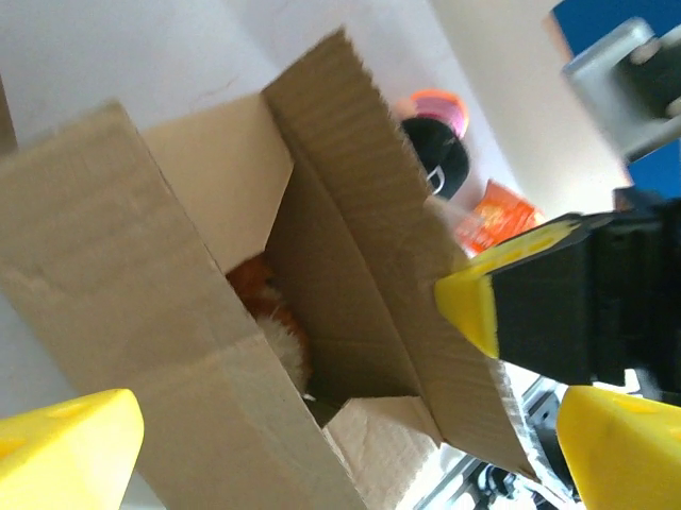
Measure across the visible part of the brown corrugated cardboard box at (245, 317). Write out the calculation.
Real span ≈ 15.5 cm
Opposite edges: (71, 381), (450, 243)
Apparent span = √((450 − 71)² + (381 − 243)²) = 403 px
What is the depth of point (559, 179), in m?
0.692
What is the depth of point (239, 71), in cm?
45.2
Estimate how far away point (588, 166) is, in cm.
65.1
